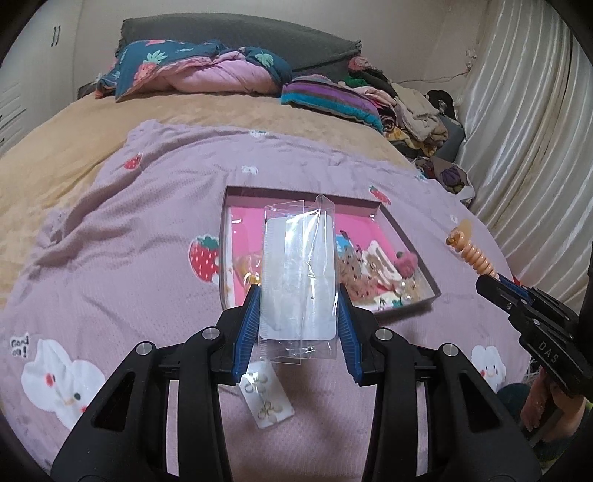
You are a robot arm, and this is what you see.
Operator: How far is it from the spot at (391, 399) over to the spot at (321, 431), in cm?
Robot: 18.6
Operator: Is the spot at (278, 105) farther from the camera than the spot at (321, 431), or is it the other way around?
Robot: spot at (278, 105)
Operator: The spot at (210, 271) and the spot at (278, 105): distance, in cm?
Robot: 98.2
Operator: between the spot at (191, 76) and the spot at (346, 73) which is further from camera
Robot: spot at (346, 73)
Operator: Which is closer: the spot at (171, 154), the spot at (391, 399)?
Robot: spot at (391, 399)
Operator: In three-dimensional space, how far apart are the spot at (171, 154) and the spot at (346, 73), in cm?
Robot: 192.5
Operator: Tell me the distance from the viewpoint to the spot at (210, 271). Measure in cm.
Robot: 26.5
